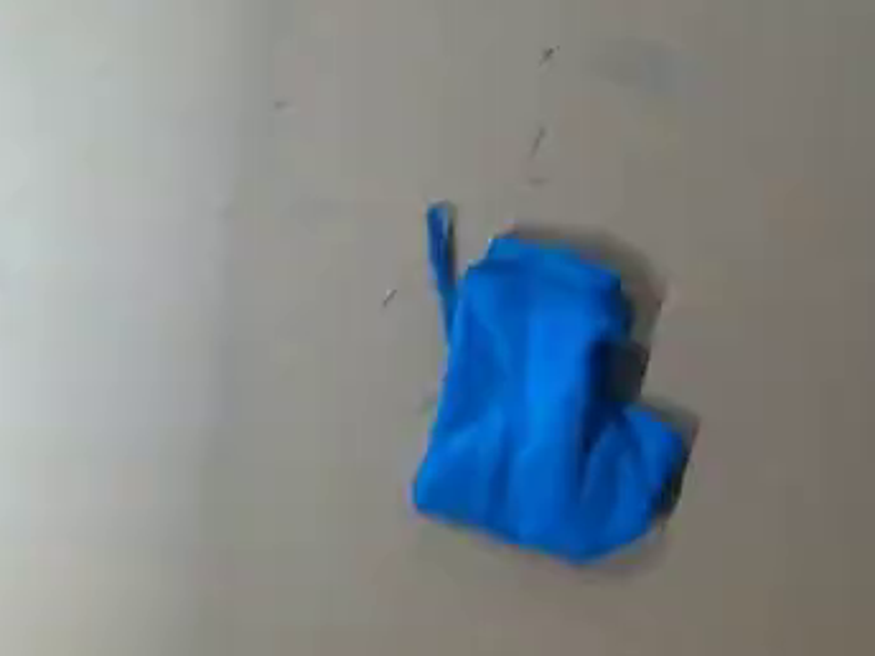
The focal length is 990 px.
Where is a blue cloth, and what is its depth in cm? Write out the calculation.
Location: (548, 464)
Edges: (544, 551), (561, 246)
Apparent size = sqrt((561 - 544)**2 + (551 - 246)**2) = 305 px
Actual size ~ 14.8 cm
Distance = focal length * actual size / apparent size = 990 * 14.8 / 305 = 48.0 cm
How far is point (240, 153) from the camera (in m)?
0.45
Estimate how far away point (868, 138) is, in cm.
45.2
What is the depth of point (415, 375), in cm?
48.1
